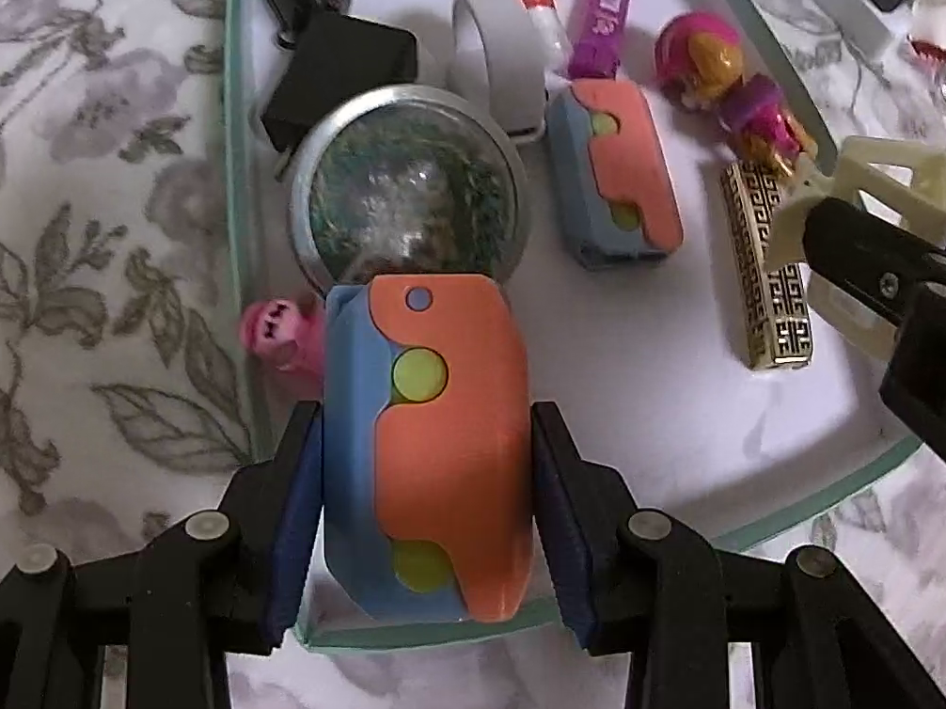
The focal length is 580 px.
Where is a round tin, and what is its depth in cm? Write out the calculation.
Location: (410, 198)
Edges: (290, 193), (525, 178)
Size in the image = sqrt((525 - 290)**2 + (193 - 178)**2) = 235 px
Physical size ~ 6.7 cm
Distance from the camera = focal length * physical size / size in the image = 580 * 6.7 / 235 = 16.5 cm
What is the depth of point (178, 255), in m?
0.20
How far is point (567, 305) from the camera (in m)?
0.19
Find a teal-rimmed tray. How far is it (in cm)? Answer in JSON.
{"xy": [838, 497], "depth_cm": 14.0}
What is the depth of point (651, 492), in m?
0.17
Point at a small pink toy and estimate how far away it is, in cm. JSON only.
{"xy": [277, 330], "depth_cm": 14.6}
